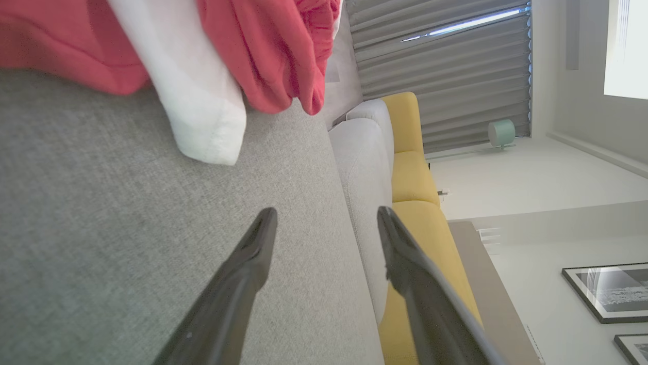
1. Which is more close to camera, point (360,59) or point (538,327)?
Point (538,327).
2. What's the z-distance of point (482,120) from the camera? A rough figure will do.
Around 3.4 metres.
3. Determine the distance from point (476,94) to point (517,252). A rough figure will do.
Around 2.3 metres.
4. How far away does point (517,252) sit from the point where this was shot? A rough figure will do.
Around 1.8 metres.
